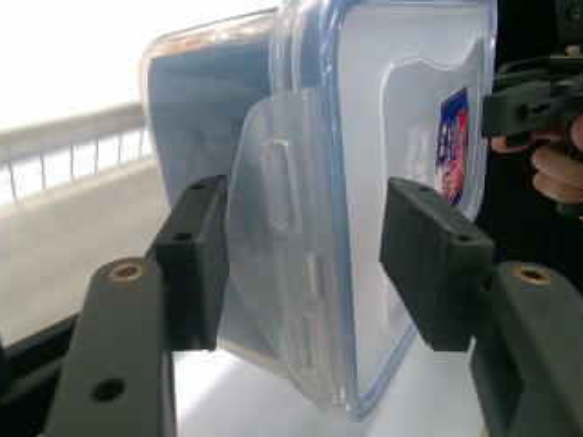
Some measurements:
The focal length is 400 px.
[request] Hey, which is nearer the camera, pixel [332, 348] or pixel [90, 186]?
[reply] Pixel [332, 348]
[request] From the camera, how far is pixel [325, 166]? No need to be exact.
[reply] Approx. 11cm
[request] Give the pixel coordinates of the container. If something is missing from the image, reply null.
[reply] [368, 137]
